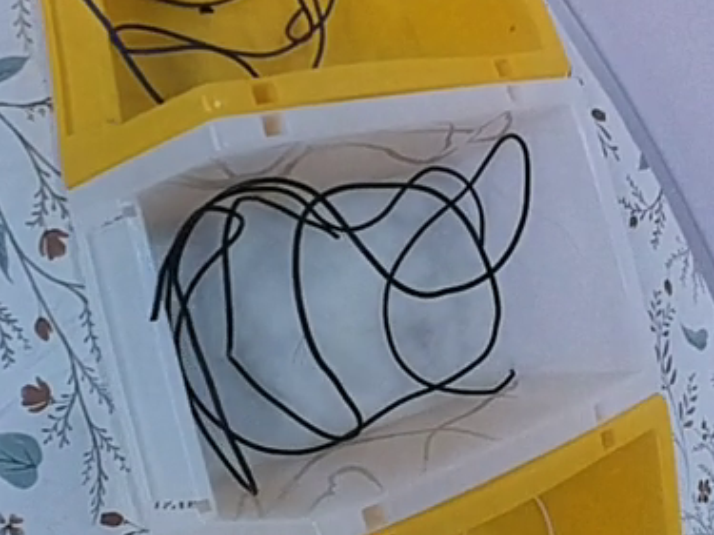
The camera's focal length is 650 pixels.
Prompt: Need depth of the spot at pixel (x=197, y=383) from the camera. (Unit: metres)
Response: 0.229 metres or so.

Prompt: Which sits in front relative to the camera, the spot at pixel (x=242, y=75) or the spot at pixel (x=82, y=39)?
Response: Should be the spot at pixel (x=82, y=39).

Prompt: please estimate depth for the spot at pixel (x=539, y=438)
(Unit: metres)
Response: The spot at pixel (x=539, y=438) sits about 0.195 metres away.

